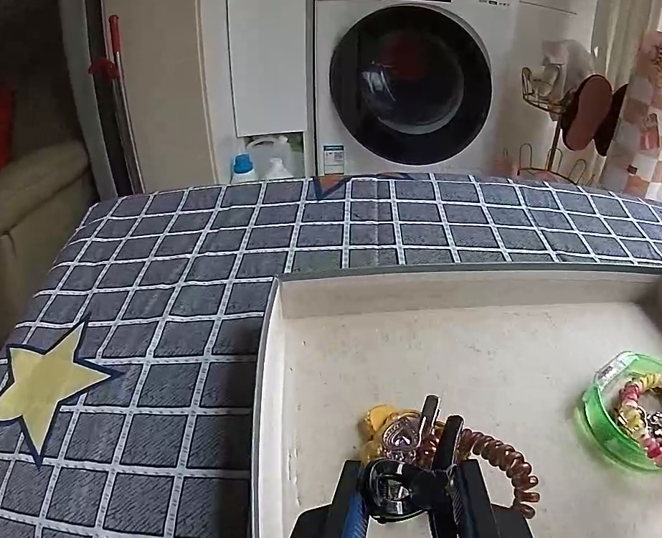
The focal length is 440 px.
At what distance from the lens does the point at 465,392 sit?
227 millimetres

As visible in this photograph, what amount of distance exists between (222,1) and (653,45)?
115.9 centimetres

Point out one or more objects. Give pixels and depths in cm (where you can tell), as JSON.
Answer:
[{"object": "shallow white tray", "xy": [551, 278], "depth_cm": 27.5}, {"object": "brown spiral hair tie", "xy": [512, 465]}, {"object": "black hair clip", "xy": [401, 491]}, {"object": "checked tablecloth", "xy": [157, 271], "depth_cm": 35.3}]

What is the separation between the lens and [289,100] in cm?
136.6

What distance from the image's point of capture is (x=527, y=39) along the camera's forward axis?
46.24 inches

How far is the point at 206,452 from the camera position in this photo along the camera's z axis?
21.3 centimetres

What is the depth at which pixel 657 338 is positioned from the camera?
25.0cm

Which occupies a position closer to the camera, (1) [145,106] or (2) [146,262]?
(2) [146,262]

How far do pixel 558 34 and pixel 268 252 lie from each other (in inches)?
52.61

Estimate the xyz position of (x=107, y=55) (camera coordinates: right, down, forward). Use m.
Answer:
(-0.568, -0.551, 0.913)

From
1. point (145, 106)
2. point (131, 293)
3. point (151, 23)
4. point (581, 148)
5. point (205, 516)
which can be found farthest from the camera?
point (581, 148)

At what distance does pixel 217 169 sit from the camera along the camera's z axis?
1182 mm

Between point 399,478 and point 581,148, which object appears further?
point 581,148

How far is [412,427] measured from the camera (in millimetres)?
194

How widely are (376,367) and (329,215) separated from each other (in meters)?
0.188

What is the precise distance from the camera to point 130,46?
91.1cm

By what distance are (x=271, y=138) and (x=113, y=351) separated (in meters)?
1.278

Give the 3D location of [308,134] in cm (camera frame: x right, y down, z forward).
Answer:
(-8.5, -45.0, 143.6)
